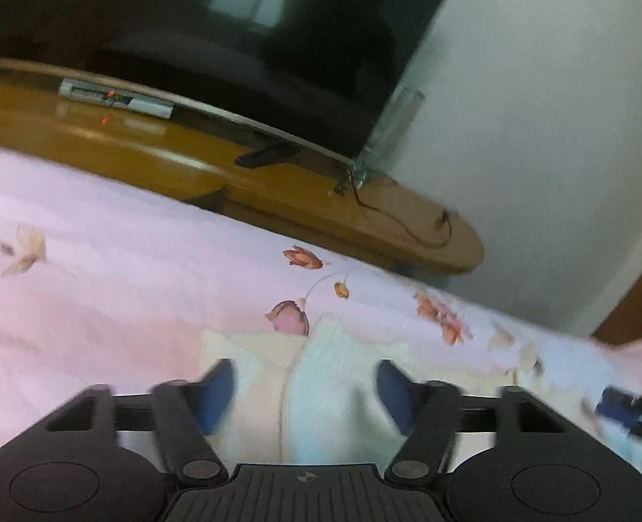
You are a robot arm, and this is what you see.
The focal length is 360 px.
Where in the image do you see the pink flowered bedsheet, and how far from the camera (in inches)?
(92,295), 6.4 inches
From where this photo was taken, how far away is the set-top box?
23.2 inches.
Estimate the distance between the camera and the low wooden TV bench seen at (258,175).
24.3 inches.
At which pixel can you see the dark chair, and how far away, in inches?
I can't answer that: there isn't a dark chair in the photo.
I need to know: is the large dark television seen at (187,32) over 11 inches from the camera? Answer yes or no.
Yes.
